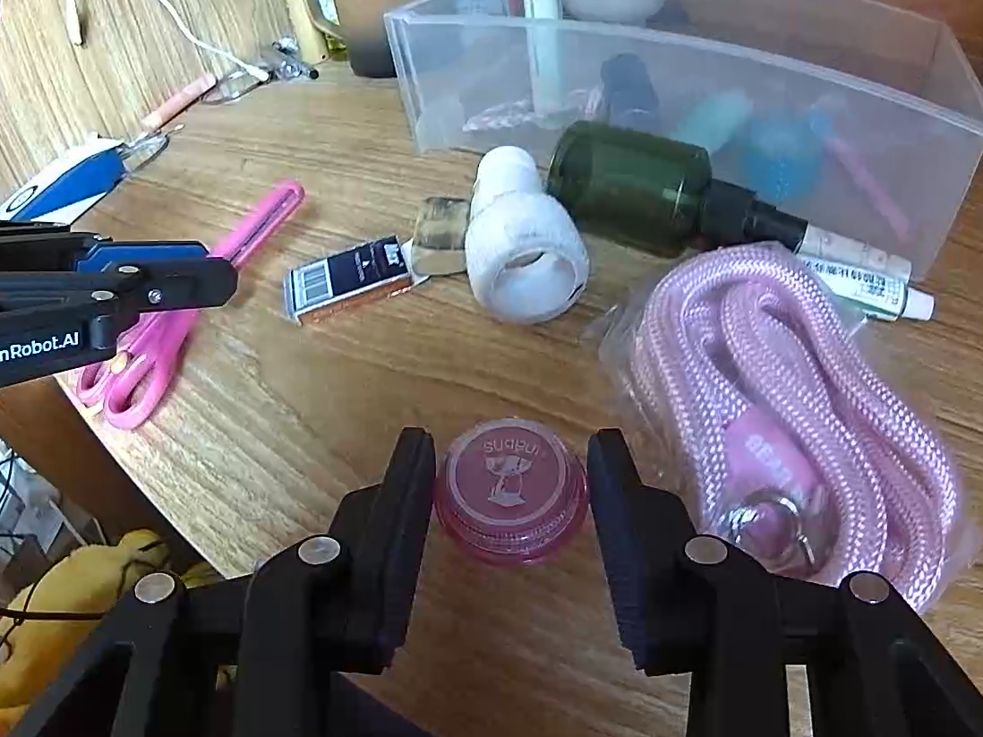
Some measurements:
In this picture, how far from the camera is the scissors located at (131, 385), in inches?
Depth: 7 in.

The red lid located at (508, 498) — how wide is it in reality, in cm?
Probably around 3 cm.

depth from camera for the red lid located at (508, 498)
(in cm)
It's about 11 cm away.

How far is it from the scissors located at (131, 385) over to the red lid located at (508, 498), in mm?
Close to 159 mm.

